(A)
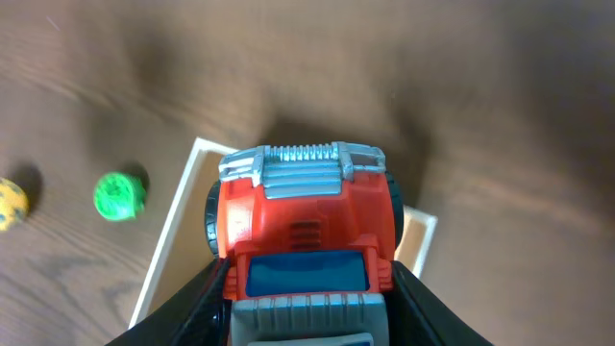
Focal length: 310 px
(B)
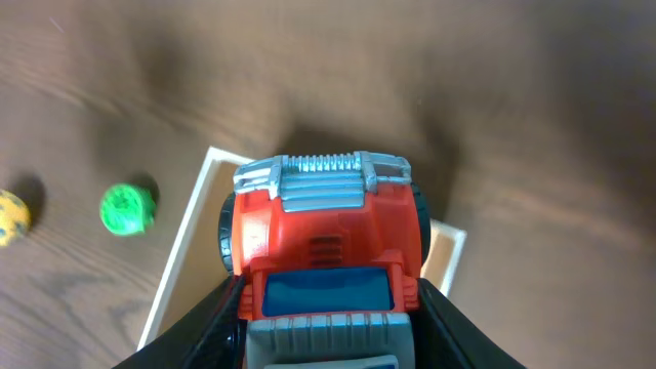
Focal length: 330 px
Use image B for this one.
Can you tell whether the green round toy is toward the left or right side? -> left
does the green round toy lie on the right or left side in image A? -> left
